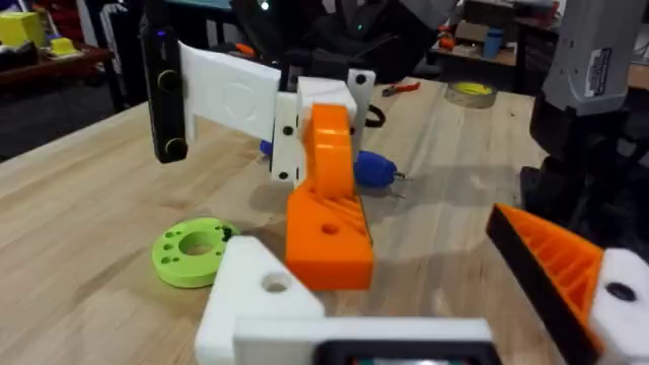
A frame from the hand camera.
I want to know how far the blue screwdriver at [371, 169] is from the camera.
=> I'd estimate 48.9 cm.
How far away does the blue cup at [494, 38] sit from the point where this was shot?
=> Around 213.0 cm.
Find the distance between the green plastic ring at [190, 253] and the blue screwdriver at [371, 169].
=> Estimated: 24.6 cm.
